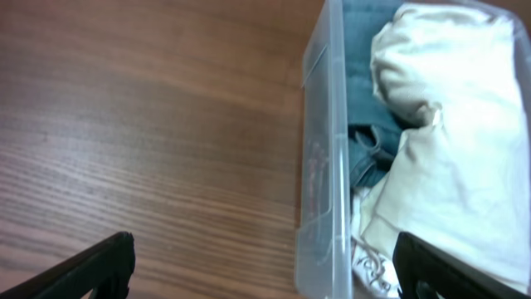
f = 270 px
For the fingertips to be even with the cream garment at column 450, row 195, the arm must advance 11.3 cm.
From the hand's current position, the cream garment at column 450, row 195 is to the right.
